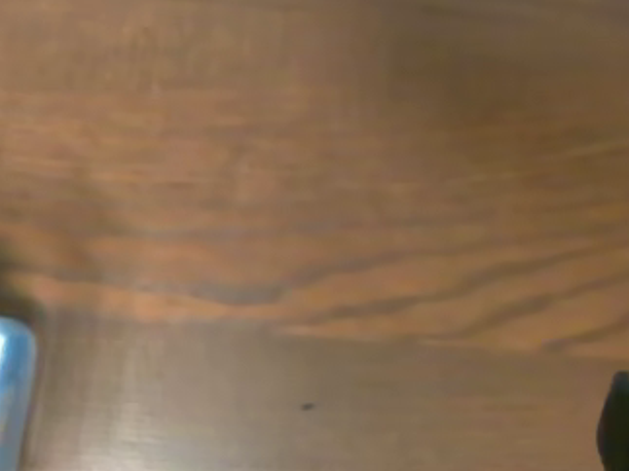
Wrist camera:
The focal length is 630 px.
In three-dimensional space, how far apart are the point at (14, 423) and the point at (127, 341)?
=> Approximately 6.8 centimeters.
In three-dimensional space, how far apart are the point at (452, 452) and the point at (361, 265)?
=> Approximately 10.5 centimeters.
In three-dimensional space, how far apart are the point at (69, 423) and the point at (353, 296)?
=> Approximately 16.4 centimeters.
What depth does the camera see the point at (69, 423) at?
=> Around 33.3 centimeters.
What distance is the point at (127, 341) from the camera at?
=> Around 33.9 centimeters.
